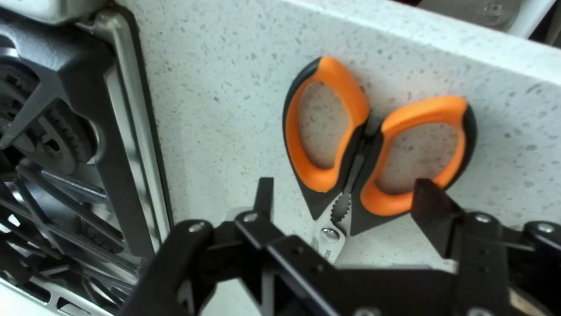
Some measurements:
In terms of distance from the camera, by what margin does point (331, 138) exceed point (267, 36) in cm?
2.5
Please tell me the depth of point (420, 170) as seen from the camera. I need it in cm.
17.6
What is the depth value of point (340, 240) in cm?
22.9
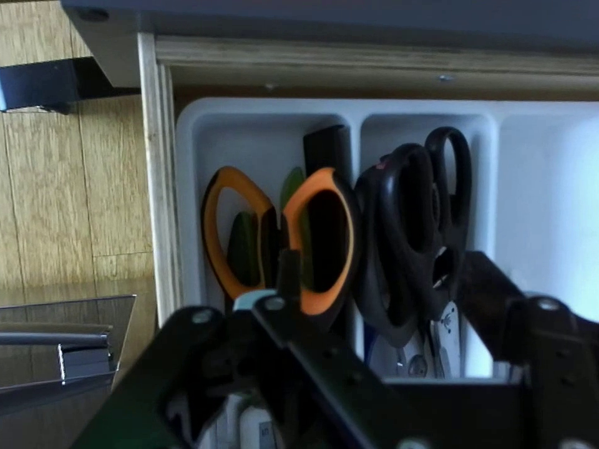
In terms of distance from the camera, by what margin does point (63, 62) exceed point (576, 418) in cm?
69.7
Please tell me the depth of point (297, 163) as seen from the camera. I need it in cm.
28.5
What is the depth value of point (503, 428) in cm?
8.4
